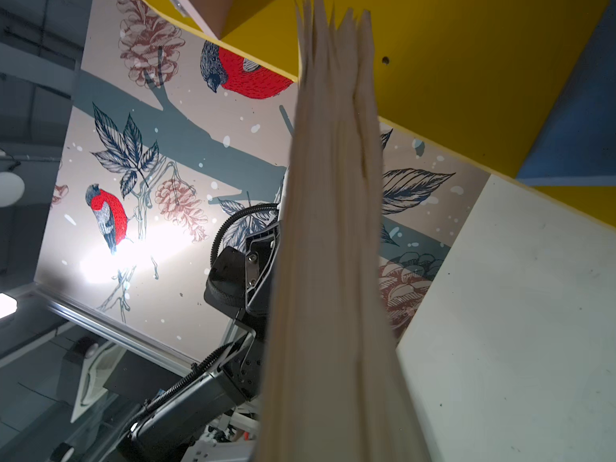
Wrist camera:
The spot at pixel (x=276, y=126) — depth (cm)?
Roughly 61.6cm from the viewpoint.
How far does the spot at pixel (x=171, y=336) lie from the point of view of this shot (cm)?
The depth is 74.4cm.
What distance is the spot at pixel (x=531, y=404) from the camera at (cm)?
I'd say 27.5cm.
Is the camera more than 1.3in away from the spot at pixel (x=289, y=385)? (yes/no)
yes
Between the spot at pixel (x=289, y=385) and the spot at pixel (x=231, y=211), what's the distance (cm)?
Best guess: 62.2cm.
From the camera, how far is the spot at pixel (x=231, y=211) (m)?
It's roughly 0.664m from the lens.
